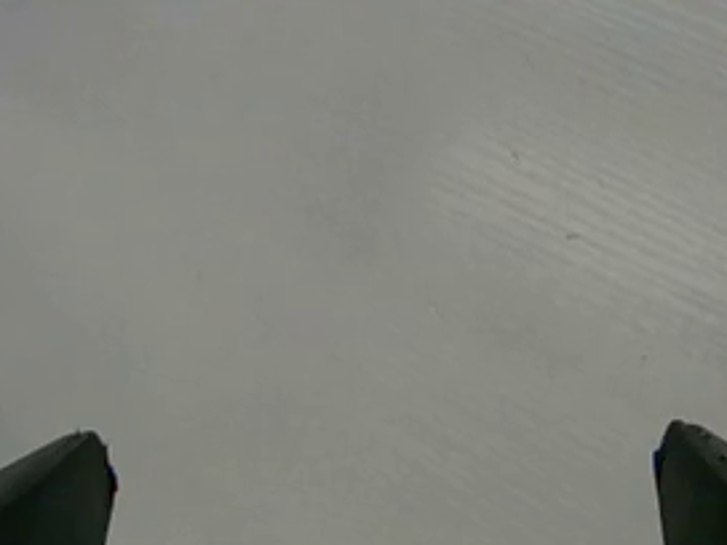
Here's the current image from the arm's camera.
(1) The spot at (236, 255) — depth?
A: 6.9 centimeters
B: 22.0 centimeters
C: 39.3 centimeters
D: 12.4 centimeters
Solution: C
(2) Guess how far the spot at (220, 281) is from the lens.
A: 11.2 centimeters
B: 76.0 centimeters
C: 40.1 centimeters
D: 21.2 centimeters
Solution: C
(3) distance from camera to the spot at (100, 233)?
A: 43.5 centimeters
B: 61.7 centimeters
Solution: A
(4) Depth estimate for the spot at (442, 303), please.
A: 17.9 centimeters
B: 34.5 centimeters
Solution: B
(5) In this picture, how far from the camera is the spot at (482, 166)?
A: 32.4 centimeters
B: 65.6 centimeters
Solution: A
